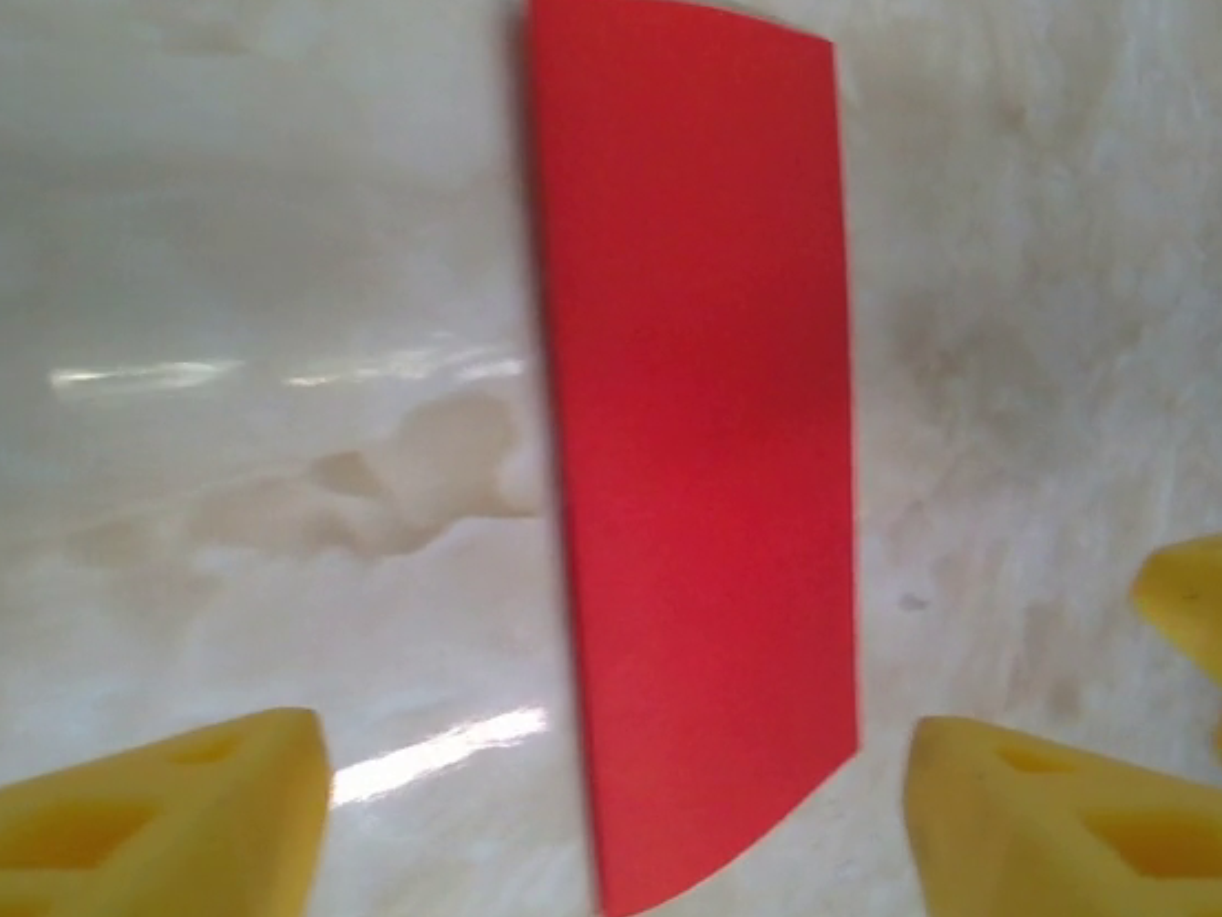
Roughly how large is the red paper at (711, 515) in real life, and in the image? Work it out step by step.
Real span ~ 20.0 cm
Opposite edges: (677, 3), (734, 856)
Span in the image = sqrt((734 - 677)**2 + (856 - 3)**2) = 855 px
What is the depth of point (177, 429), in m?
0.130
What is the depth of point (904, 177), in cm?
23.5
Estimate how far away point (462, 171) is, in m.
0.154
